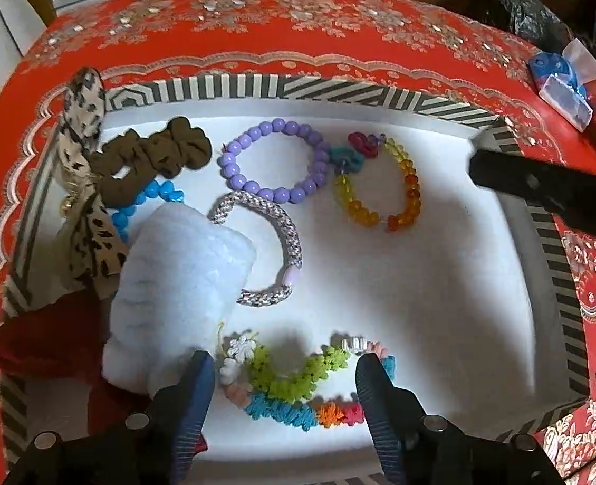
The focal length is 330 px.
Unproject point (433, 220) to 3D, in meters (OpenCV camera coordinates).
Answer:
(0.089, -0.016, 0.201)

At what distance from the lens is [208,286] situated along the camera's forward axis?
0.12m

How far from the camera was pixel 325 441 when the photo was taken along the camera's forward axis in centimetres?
13.5

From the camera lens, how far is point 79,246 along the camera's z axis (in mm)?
137

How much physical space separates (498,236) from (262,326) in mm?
180

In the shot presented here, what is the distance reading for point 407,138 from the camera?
9.07 inches

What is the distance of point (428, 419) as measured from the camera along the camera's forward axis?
0.07 meters

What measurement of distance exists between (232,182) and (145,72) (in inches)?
6.29

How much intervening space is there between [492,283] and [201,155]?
20.3 cm

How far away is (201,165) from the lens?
18.7 cm

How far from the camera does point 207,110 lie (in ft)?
0.67

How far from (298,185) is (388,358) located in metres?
0.11

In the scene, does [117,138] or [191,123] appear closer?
[117,138]

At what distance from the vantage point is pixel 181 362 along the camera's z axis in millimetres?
109

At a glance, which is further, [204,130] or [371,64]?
[371,64]

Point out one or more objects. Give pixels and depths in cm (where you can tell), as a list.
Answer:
- purple bead bracelet [275, 160]
- multicolour fuzzy bracelet [303, 391]
- blue-white packet [562, 86]
- blue bead bracelet [150, 199]
- silver rope bracelet [272, 247]
- white fluffy scrunchie [176, 282]: 11.5 cm

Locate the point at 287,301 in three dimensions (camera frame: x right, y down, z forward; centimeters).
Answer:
(-0.5, 3.0, 16.4)

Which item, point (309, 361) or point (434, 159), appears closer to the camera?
point (309, 361)
